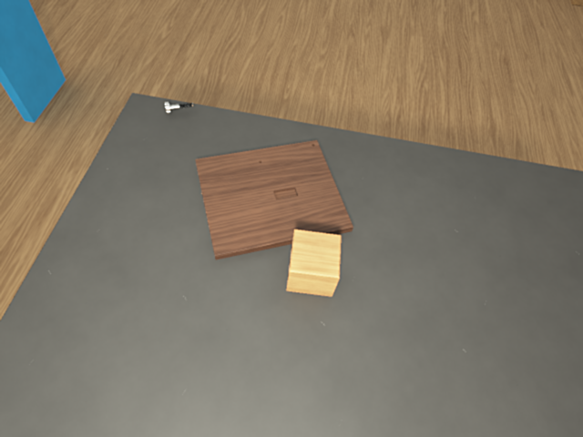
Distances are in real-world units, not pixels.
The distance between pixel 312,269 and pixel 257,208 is 13.9 centimetres.
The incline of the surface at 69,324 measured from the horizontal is 0°.
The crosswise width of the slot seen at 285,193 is 1.5 centimetres.
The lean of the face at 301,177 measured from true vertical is 90°.
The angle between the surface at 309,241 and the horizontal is 0°.
